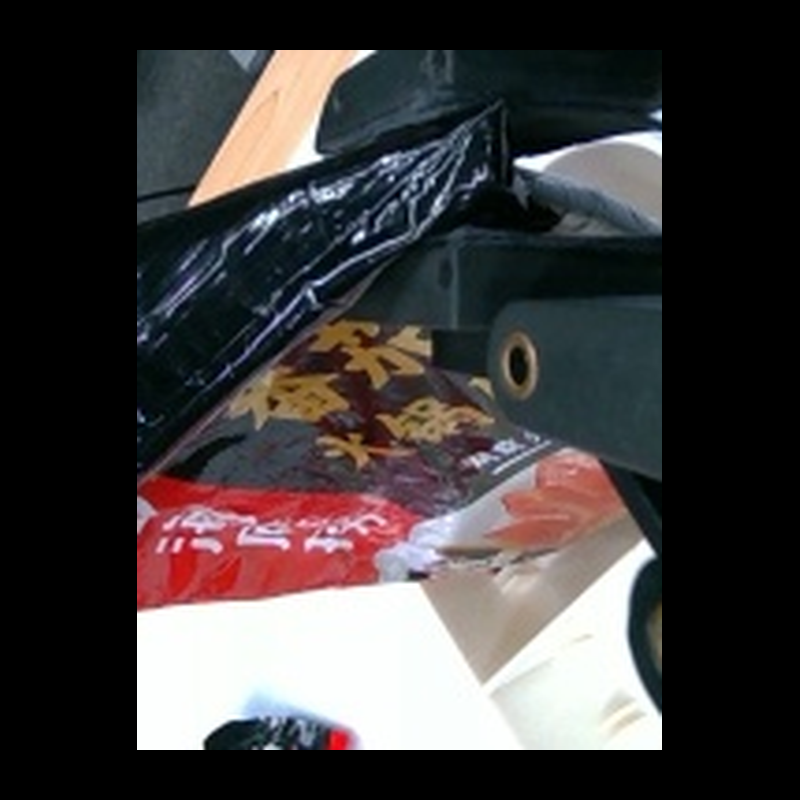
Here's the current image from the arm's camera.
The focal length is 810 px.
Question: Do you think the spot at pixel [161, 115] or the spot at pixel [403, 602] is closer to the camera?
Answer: Should be the spot at pixel [403, 602].

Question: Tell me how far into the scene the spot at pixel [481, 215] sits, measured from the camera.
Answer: About 7.8 centimetres from the camera.

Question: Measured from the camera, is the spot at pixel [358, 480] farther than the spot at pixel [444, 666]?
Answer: nope

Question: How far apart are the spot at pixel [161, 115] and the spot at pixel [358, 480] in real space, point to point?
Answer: Estimated: 159.7 centimetres.

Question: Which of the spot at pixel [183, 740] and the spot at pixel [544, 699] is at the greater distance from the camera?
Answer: the spot at pixel [183, 740]

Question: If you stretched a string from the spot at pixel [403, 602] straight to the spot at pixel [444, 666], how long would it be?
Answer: approx 2.6 centimetres

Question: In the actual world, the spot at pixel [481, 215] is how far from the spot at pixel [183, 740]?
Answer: Around 38.0 centimetres.

